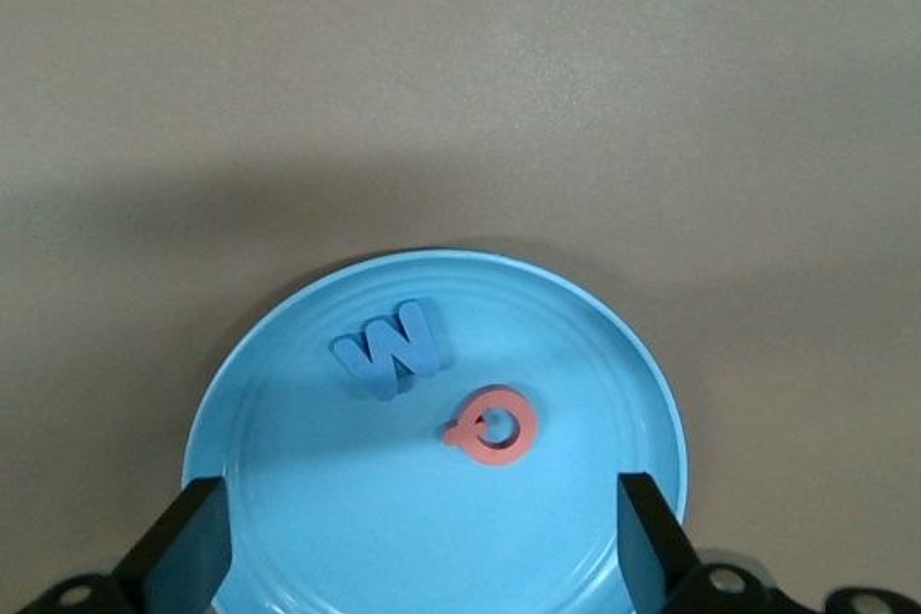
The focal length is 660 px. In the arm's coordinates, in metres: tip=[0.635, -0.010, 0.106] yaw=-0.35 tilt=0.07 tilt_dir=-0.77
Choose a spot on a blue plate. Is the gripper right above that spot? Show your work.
Blue plate: at (379, 538)
Where the gripper would land: (422, 360)
Gap right in the picture ≈ -0.021 m
Gap up in the picture ≈ -0.080 m
Picture right, in the arm's axes = (cos(yaw), sin(yaw)) = (cos(-0.35), sin(-0.35)) = (0.939, -0.343)
Picture up, in the arm's axes = (-sin(yaw), cos(yaw)) = (0.343, 0.939)
Move = gap right × picture right + gap up × picture up = -0.021 × (0.939, -0.343) + (-0.080) × (0.343, 0.939) = (-0.047, -0.068) m
Goal = tip + move = (0.635, -0.010) + (-0.047, -0.068) = (0.588, -0.078) m
Distance to move = √((-0.047)² + (-0.068)²) = 0.083 m
Lined up (within 0.02 m)? 0.083 ≥ 0.02, so no
